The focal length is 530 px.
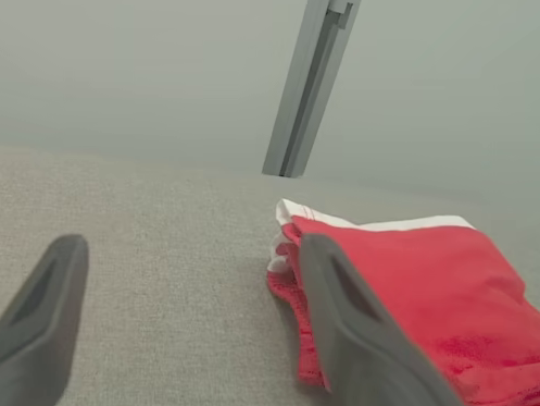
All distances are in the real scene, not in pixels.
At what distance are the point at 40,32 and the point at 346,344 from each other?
0.672 m

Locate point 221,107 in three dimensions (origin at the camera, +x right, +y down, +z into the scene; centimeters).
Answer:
(-6.7, -13.2, 74.2)

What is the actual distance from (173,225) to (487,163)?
0.659 m

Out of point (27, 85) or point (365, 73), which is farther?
point (365, 73)

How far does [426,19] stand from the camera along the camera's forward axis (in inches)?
29.73

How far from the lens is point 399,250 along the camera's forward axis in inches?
11.97

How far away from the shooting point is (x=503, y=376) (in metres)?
0.223

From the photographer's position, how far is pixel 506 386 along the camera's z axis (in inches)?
8.57

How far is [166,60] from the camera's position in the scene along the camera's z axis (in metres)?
0.693

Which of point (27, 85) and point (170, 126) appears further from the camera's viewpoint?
point (170, 126)

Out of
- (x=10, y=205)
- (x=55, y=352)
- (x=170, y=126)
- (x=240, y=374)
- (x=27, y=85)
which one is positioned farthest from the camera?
(x=170, y=126)

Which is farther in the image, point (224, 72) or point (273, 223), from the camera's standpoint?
point (224, 72)

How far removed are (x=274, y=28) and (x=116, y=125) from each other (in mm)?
247

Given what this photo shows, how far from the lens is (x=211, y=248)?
34.6cm

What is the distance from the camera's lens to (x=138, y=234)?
338mm

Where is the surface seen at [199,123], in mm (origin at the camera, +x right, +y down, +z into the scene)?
(-98, -110, 745)

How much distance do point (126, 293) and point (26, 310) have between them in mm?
212

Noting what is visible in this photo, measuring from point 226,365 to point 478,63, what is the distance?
2.236 feet

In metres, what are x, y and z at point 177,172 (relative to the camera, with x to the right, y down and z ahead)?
(-0.078, -0.026, 0.452)

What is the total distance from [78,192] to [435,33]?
0.581m

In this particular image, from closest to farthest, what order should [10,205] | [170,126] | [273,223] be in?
1. [10,205]
2. [273,223]
3. [170,126]

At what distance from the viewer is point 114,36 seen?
662mm

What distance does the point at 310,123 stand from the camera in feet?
2.609
